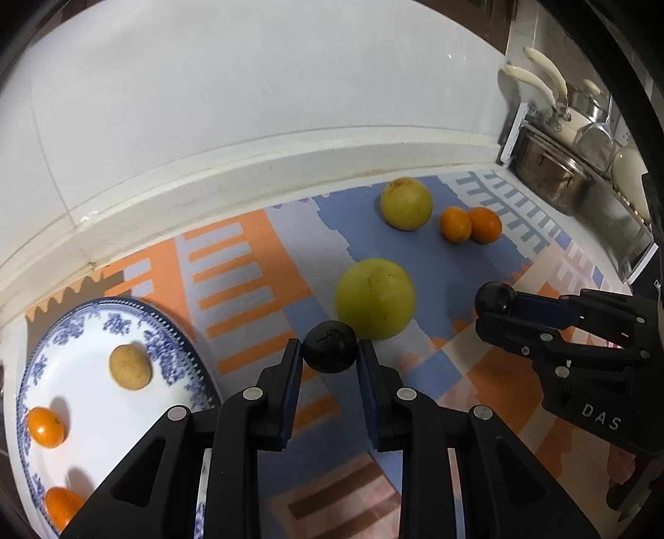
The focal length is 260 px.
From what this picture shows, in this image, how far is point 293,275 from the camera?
186 mm

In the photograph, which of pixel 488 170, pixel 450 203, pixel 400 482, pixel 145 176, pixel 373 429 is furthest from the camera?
pixel 488 170

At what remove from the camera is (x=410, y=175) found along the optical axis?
30.7cm

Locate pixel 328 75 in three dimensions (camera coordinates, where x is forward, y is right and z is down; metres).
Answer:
(0.192, 0.000, -0.205)

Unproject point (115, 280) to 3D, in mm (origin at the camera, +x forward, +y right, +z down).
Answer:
(163, -185, -1)

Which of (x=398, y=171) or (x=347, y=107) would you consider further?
(x=398, y=171)

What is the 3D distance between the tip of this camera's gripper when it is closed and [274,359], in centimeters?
3.7

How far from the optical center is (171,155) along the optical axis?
177 mm

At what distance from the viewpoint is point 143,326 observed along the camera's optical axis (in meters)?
0.134

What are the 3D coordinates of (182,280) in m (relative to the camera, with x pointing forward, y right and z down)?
(0.173, -0.113, -0.001)

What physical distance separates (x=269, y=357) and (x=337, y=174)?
21.9 cm

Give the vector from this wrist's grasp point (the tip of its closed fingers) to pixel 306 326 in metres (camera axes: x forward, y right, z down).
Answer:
(0.030, -0.014, -0.006)

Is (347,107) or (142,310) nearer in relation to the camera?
(142,310)

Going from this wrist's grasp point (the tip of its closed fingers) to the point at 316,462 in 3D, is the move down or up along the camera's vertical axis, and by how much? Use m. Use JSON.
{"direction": "down", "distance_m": 0.059}

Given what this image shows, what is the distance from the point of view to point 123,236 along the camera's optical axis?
0.183m

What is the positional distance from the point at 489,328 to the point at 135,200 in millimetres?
295

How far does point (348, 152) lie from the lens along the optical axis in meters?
0.261

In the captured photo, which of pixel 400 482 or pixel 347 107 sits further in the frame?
pixel 347 107

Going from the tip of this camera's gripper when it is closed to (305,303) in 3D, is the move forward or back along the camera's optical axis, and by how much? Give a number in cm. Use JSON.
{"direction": "forward", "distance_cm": 4.2}

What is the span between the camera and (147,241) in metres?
0.190

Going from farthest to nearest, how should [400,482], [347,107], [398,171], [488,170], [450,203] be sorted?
[488,170]
[398,171]
[450,203]
[347,107]
[400,482]

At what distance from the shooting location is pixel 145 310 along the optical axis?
0.140 metres

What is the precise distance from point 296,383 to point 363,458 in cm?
6.2

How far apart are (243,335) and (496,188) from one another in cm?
42.2

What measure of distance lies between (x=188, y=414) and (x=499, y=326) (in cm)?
15.4

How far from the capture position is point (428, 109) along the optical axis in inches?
10.99

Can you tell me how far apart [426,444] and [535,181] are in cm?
55.3
